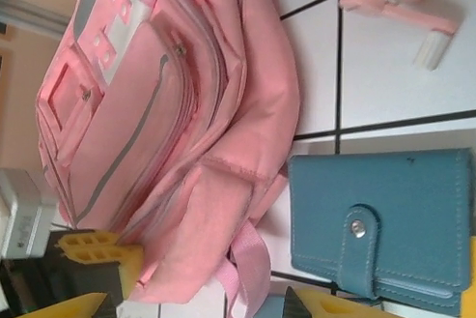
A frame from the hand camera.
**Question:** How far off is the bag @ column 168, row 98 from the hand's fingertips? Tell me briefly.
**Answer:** roughly 23.4 cm

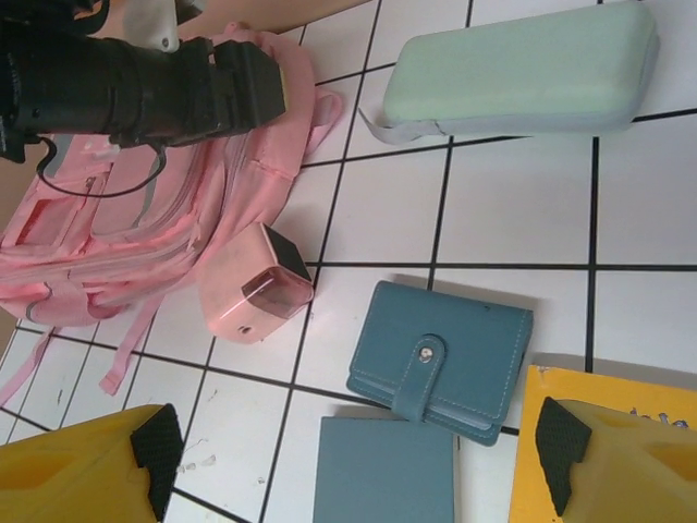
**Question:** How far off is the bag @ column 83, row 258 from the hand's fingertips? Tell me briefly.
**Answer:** roughly 43.6 cm

